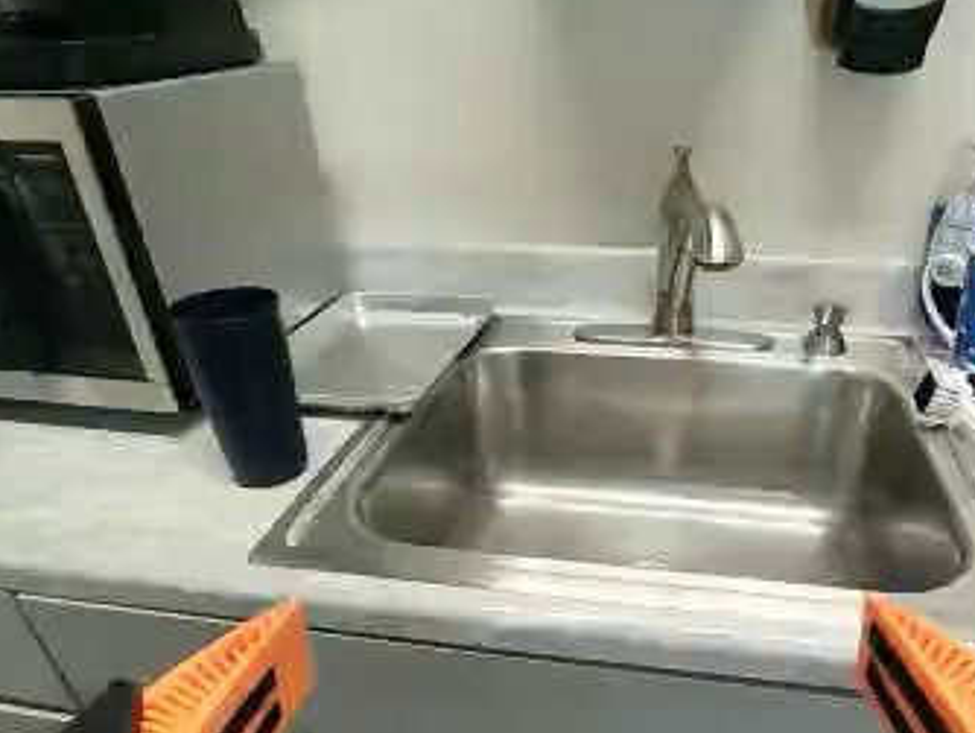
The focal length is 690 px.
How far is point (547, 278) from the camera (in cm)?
93.0
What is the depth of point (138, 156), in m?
0.579
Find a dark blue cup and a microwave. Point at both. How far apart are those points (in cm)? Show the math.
Dark blue cup: at (243, 389), depth ≈ 56.1 cm
Microwave: at (135, 229), depth ≈ 58.8 cm
Offset across the image ≈ 17.6 cm
Depth offset = 58.8 − 56.1 = 2.7 cm
Total distance = √(offset across the image² + depth offset²) = √(17.6² + 2.7²) = 17.8 cm
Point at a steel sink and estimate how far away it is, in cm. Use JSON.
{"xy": [643, 582], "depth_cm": 51.8}
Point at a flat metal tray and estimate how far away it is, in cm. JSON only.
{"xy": [386, 348], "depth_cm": 84.5}
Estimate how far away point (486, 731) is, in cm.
55.4
